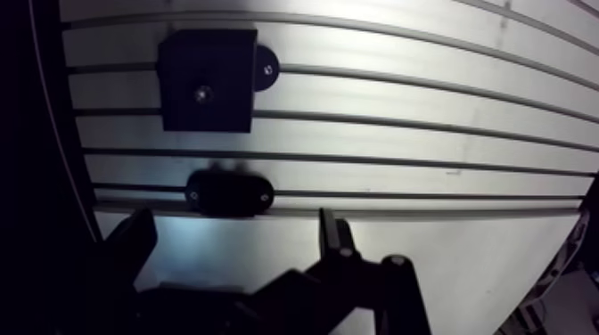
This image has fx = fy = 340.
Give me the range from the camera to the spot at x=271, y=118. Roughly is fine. roughly 349 millimeters
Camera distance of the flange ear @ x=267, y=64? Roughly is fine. roughly 306 millimeters
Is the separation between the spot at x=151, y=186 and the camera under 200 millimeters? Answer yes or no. no
